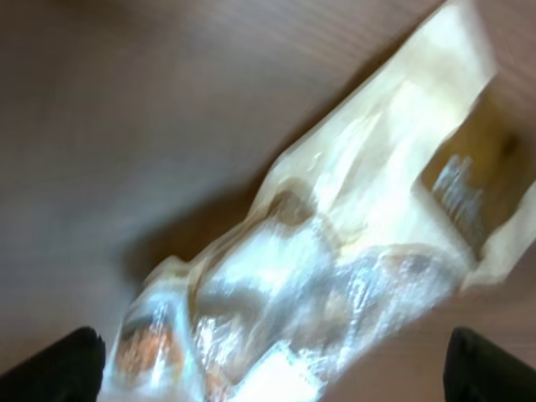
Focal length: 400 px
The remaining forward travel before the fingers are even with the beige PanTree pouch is 9 centimetres.
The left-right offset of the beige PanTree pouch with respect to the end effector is 6 centimetres to the right.
